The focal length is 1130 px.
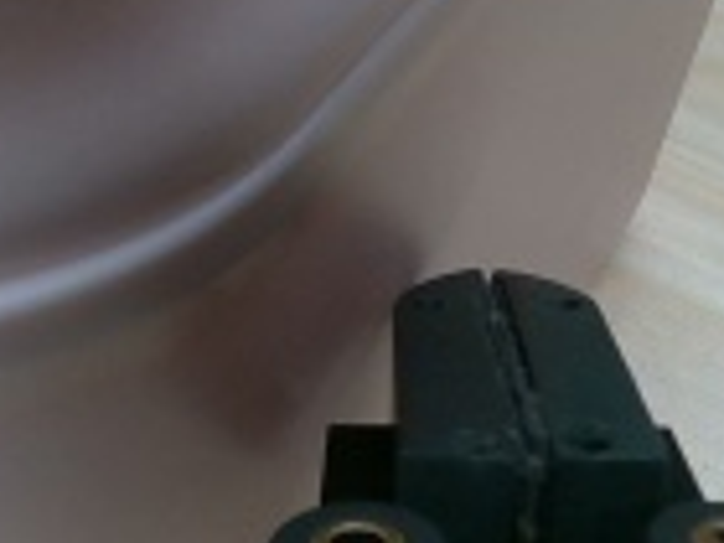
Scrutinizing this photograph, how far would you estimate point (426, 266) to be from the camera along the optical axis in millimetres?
119

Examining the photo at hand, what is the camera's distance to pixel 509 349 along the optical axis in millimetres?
96

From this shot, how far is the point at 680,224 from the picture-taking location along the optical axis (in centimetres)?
22.3

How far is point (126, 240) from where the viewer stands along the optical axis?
72 millimetres

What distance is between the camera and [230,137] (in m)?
0.073

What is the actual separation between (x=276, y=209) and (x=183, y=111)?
1.2cm

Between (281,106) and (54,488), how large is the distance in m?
0.036

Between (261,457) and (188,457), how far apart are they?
11 millimetres

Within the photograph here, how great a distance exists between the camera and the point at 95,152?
69mm

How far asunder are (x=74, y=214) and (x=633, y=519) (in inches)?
1.68

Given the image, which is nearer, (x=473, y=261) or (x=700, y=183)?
(x=473, y=261)

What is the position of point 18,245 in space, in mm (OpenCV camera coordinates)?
(-21, -2, 69)

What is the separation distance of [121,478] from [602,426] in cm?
3.8

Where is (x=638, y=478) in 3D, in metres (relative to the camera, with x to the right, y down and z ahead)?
(0.019, 0.014, 0.077)

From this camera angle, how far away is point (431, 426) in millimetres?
82

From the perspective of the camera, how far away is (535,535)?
0.258ft

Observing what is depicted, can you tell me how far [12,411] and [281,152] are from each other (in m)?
0.026

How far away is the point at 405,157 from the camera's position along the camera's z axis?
0.303 feet

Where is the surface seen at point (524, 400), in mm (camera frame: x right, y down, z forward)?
(13, 10, 86)
